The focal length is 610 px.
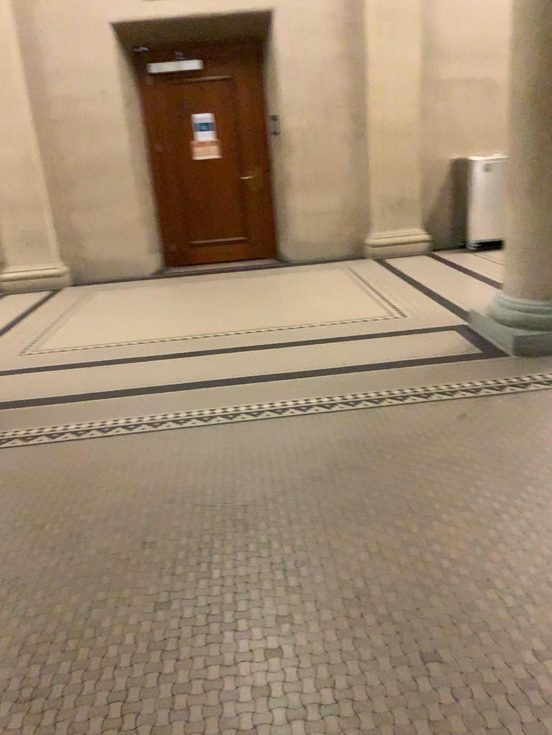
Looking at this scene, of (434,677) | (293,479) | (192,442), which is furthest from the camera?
(192,442)

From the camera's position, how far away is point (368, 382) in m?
3.38

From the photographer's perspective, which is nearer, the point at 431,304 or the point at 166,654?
the point at 166,654

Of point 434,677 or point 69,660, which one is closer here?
point 434,677

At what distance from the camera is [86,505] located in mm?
2379

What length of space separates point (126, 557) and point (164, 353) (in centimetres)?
225

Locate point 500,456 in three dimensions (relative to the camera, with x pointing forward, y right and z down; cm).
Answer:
(248, 91, 39)

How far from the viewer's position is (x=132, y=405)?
11.0 feet

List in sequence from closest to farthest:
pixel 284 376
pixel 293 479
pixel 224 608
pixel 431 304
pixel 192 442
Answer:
pixel 224 608 → pixel 293 479 → pixel 192 442 → pixel 284 376 → pixel 431 304

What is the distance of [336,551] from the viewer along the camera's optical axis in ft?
6.49

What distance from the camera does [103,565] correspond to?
2006 mm

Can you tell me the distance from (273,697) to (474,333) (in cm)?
296

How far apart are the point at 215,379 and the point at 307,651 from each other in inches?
85.0

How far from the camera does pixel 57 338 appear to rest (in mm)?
4668

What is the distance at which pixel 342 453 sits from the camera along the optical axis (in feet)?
8.57

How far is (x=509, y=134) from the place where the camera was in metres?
3.45

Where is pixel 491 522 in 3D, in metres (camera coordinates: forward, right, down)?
(2.06, 0.73, 0.55)

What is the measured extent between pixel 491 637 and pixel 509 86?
2.99 metres

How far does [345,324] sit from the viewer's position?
443 cm

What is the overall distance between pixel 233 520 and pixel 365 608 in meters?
0.64

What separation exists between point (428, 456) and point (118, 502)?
4.14ft

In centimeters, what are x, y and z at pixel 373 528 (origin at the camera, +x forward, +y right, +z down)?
(208, 34, 58)
